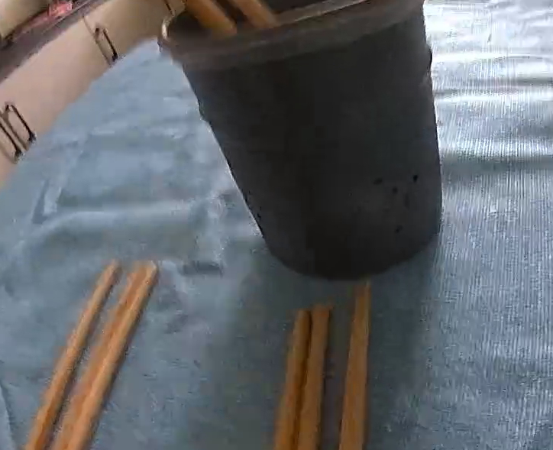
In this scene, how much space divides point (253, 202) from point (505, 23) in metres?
0.27

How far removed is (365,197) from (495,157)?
0.09 m

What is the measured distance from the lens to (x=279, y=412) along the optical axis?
0.14 metres

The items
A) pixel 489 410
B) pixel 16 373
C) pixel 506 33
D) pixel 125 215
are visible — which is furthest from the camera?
pixel 506 33

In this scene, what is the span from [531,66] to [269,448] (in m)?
0.26

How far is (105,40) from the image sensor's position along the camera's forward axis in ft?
4.21

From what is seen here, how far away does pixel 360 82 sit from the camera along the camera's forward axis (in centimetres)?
11.8

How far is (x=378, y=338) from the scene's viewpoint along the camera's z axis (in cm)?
14.8

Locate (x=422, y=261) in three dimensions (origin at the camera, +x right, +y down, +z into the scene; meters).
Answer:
(0.053, 0.012, 0.166)

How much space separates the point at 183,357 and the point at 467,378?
0.10 m

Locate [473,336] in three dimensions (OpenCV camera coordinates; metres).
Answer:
(0.062, 0.034, 0.136)

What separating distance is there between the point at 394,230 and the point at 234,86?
74mm

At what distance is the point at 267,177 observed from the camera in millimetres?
147

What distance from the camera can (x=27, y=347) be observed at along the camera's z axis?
214 millimetres

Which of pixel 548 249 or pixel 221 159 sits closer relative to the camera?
pixel 548 249

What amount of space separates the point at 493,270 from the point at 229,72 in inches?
4.30

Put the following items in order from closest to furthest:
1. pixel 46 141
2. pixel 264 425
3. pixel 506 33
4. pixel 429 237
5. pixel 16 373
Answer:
1. pixel 264 425
2. pixel 429 237
3. pixel 16 373
4. pixel 506 33
5. pixel 46 141

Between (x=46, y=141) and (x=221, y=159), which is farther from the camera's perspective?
(x=46, y=141)

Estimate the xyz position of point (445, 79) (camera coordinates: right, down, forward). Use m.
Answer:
(0.094, -0.092, 0.259)

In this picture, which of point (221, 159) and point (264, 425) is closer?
point (264, 425)

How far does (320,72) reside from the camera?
114mm

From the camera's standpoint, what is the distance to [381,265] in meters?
0.17

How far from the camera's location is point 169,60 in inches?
18.13
